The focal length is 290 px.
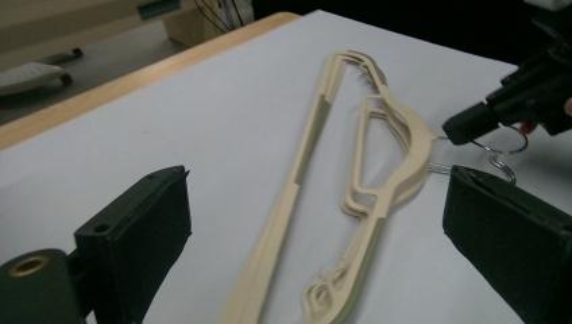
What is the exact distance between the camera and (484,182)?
7.9cm

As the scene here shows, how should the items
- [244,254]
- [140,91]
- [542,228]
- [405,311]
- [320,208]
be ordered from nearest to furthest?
[542,228]
[405,311]
[244,254]
[320,208]
[140,91]

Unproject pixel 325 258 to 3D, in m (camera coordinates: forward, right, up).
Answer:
(0.232, 0.031, -0.076)

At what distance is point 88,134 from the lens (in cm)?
34.8

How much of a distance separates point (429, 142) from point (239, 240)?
0.704 ft

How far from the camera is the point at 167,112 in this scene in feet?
1.226

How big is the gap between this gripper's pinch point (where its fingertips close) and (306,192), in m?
0.166

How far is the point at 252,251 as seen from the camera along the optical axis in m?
0.236

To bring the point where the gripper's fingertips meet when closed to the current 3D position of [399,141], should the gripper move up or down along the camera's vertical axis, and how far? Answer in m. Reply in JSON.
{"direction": "up", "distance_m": 0.031}

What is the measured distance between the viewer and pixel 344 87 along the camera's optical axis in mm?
404

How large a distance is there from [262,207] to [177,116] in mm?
181

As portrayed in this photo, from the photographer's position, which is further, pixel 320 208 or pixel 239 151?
pixel 239 151

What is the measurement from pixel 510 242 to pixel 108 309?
0.093 meters

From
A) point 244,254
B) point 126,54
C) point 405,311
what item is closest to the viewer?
point 405,311

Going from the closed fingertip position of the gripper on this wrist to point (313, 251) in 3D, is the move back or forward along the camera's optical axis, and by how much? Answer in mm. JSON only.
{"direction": "forward", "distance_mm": 122}

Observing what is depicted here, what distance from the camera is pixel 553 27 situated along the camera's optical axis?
23.7 centimetres

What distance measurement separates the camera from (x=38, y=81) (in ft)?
4.780

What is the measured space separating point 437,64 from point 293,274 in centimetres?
38.9

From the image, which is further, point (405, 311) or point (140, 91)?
point (140, 91)

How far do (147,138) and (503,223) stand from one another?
34.6 centimetres

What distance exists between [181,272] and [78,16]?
4.487 feet

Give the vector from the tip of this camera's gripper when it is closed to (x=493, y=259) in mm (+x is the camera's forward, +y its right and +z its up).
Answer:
(-37, 45, -18)

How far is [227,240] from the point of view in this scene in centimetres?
24.5

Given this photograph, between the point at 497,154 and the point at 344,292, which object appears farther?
the point at 497,154

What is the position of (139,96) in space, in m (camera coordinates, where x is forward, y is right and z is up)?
(0.402, -0.202, 0.090)

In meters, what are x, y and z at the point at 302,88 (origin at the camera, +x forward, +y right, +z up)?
(0.403, 0.023, 0.101)

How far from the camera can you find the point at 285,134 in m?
0.338
